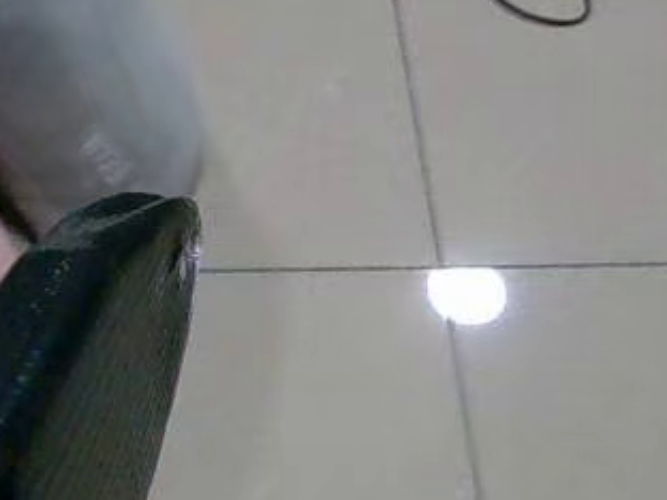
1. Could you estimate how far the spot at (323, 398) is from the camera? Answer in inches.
29.0 in.
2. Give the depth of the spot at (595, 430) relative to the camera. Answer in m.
0.740 m.
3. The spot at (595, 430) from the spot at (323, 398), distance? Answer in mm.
231 mm.
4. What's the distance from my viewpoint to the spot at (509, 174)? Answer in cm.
87.8 cm.
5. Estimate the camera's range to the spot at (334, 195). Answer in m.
0.849 m.
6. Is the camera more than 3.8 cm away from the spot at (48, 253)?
Yep.
